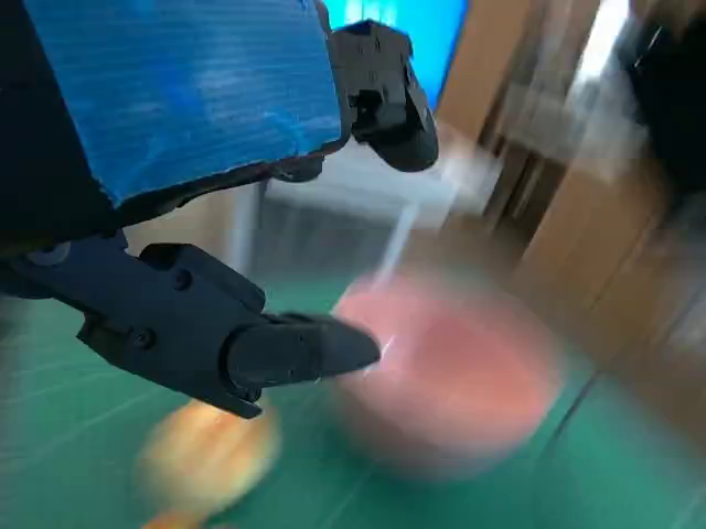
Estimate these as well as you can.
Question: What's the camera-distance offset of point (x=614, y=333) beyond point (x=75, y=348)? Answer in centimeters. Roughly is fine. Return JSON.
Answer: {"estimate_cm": 188}

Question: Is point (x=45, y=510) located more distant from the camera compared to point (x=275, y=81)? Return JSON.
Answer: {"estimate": true}

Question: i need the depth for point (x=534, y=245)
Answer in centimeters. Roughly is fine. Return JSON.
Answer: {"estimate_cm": 283}

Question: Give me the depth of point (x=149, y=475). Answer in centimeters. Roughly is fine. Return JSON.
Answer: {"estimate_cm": 30}

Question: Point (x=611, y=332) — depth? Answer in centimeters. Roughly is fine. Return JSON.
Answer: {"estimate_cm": 226}

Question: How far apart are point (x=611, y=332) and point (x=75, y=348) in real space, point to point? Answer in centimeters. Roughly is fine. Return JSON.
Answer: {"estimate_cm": 250}

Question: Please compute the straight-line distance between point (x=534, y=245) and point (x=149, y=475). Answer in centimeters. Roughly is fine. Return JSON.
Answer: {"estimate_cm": 288}

